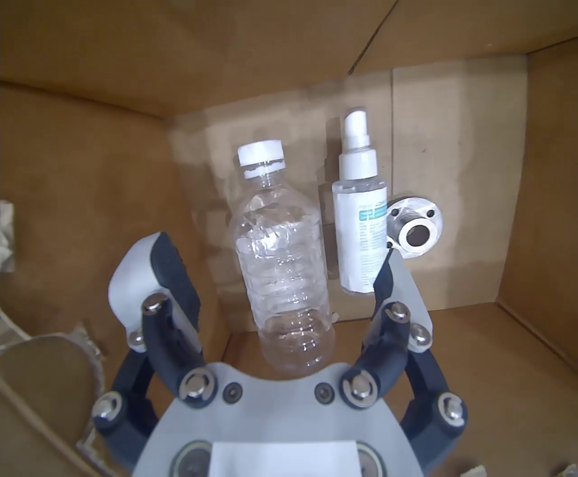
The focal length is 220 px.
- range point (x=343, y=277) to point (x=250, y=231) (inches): 3.6
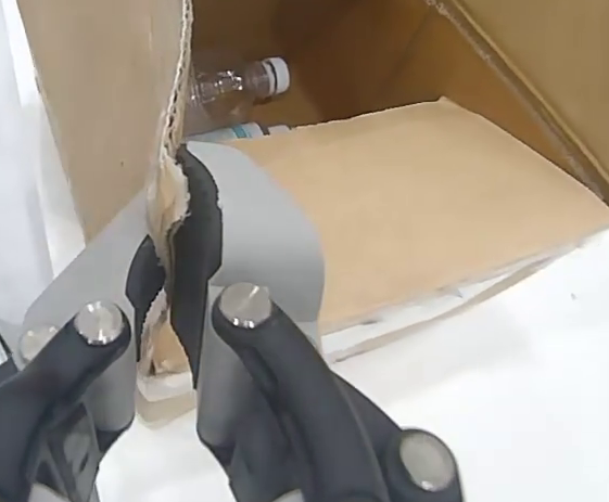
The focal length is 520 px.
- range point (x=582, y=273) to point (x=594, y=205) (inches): 8.5
